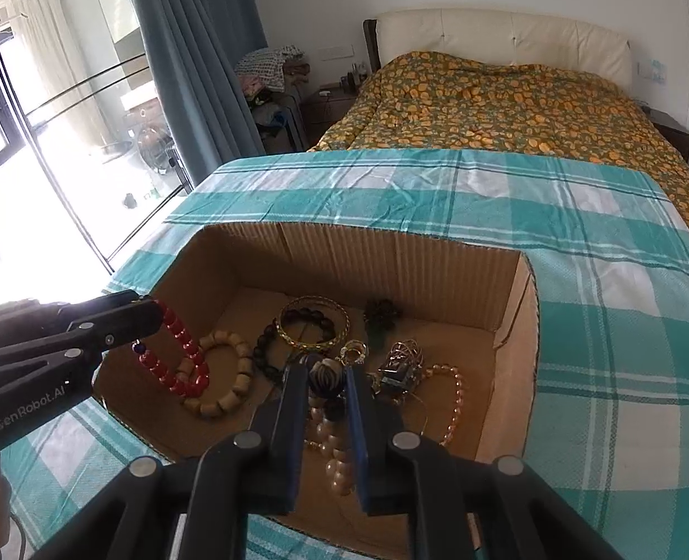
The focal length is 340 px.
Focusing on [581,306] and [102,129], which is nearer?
[581,306]

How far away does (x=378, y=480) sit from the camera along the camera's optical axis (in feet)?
0.225

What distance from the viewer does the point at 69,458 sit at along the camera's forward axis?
0.778 ft

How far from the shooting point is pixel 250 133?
5.773 ft

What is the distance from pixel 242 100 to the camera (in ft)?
5.494

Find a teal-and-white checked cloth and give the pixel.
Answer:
[625, 344]

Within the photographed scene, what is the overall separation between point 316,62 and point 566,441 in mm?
2579

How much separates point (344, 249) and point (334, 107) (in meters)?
2.163

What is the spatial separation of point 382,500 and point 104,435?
0.337 m

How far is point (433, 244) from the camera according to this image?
0.236 meters

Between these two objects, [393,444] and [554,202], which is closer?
[393,444]

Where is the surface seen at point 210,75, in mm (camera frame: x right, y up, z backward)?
(-683, 1072, -1451)

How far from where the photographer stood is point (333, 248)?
27.6 centimetres

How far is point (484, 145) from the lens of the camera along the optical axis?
1162 mm

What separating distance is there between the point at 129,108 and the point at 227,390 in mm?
2813

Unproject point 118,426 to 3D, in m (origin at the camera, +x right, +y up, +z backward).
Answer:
(-0.227, -0.149, -0.266)

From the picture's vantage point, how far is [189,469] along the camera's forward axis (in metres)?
0.066

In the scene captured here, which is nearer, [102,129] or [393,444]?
[393,444]
